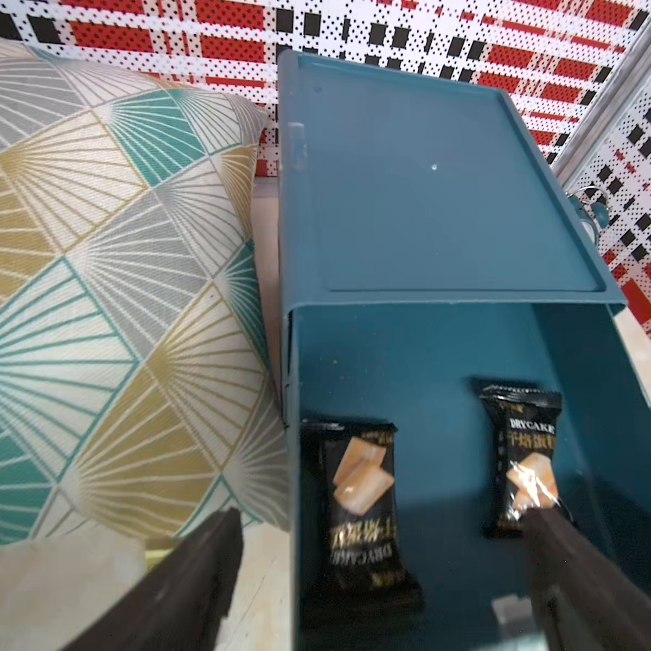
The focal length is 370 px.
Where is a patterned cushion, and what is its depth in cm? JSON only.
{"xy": [65, 396], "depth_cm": 19.7}
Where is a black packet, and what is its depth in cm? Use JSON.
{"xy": [365, 586], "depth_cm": 15.6}
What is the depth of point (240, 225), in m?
0.319
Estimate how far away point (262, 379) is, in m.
0.260
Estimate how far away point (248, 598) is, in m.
0.279
